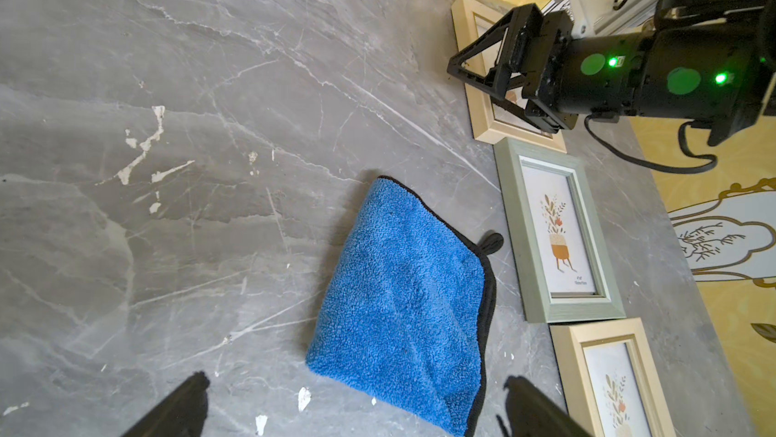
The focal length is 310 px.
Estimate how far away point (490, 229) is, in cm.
33.5
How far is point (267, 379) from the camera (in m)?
0.205
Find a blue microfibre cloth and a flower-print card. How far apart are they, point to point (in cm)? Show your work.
Blue microfibre cloth: at (406, 314), depth ≈ 23.5 cm
Flower-print card: at (561, 248), depth ≈ 36.5 cm
Offset in the image plane ≈ 21.2 cm
Depth offset = 36.5 − 23.5 = 13.0 cm
Straight-line distance = √(offset in the image plane² + depth offset²) = √(21.2² + 13.0²) = 24.9 cm
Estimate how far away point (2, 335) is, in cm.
16.0
